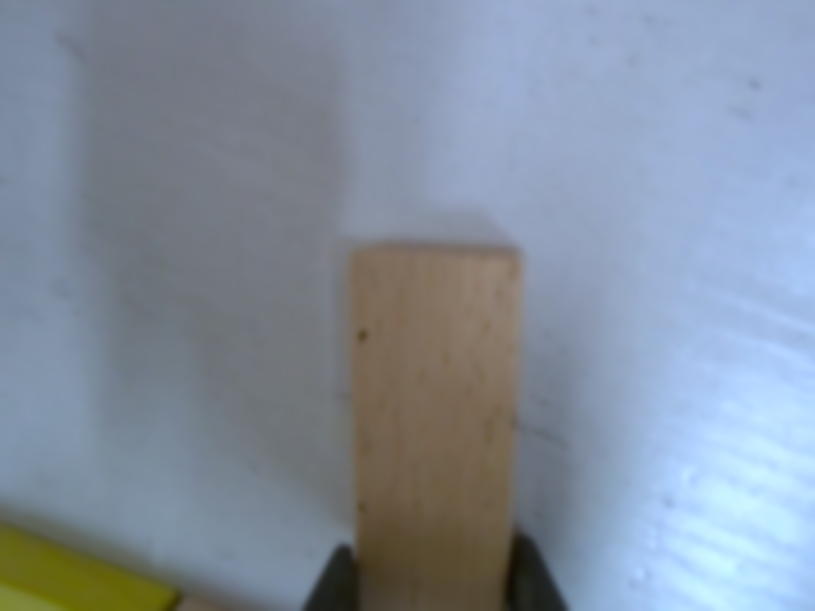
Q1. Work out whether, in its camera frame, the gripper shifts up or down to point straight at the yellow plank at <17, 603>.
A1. down

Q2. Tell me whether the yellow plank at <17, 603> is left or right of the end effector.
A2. left

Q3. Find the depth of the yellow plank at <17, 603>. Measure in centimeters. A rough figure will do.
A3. 11

